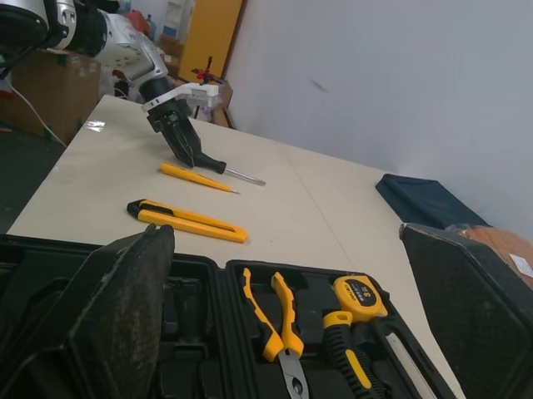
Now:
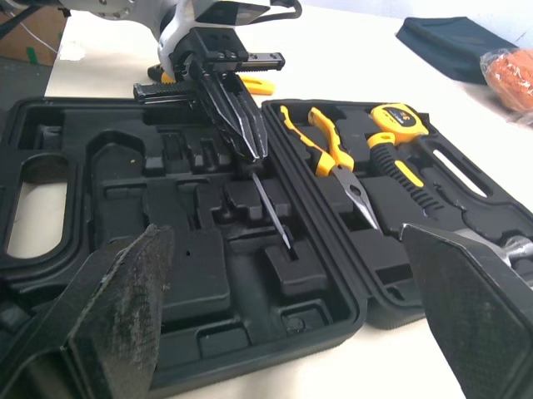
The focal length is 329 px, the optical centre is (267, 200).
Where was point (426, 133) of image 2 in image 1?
[385, 314]
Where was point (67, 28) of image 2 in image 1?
[69, 148]
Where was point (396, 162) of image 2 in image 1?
[347, 352]
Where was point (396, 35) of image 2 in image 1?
[376, 186]
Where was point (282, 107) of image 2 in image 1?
[246, 270]
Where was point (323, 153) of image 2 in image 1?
[273, 332]
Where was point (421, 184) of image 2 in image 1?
[369, 385]
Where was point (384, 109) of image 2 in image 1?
[347, 281]
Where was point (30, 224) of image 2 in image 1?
out of view
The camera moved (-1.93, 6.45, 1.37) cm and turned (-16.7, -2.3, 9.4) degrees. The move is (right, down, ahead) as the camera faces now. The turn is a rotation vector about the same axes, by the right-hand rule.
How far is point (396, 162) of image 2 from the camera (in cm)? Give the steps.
In image 1: (347, 352)
Lens distortion: small
Without the rotation = (347, 352) rotated by (16.7, 2.3, -9.4) degrees = (369, 234)
Parallax in y = 234 - 162 = 72 px
Pixels from centre = 234 - 200 = 34 px
Depth = (focal length * move down - pixels from centre * move ahead) / parallax = (329 * 6.45 - 34 * 1.37) / 72 = (2122.05 - 46.58) / 72 = 2075.47 / 72 = 28.8 cm
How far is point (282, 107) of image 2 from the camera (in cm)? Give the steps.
In image 1: (246, 270)
Lens distortion: small
Without the rotation = (246, 270) rotated by (16.7, 2.3, -9.4) degrees = (263, 175)
Parallax in y = 175 - 107 = 68 px
Pixels from centre = 175 - 200 = -25 px
Depth = (focal length * move down - pixels from centre * move ahead) / parallax = (329 * 6.45 - (-25) * 1.37) / 68 = (2122.05 - (-34.25)) / 68 = 2156.3 / 68 = 31.7 cm
